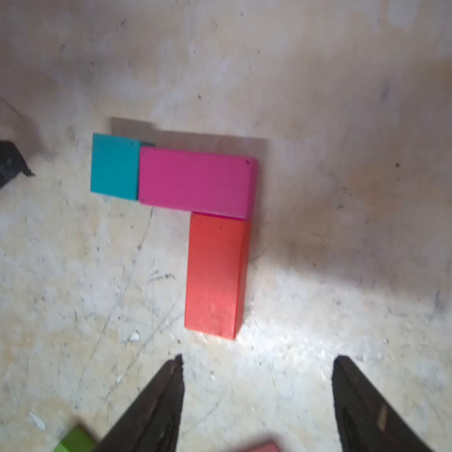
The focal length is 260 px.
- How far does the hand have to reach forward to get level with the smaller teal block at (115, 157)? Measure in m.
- roughly 0.081m
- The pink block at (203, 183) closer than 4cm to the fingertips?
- no
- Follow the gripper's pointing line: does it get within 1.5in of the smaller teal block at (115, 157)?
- no
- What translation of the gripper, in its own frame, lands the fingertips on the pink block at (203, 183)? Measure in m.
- left by 0.026m, up by 0.049m, forward by 0.067m
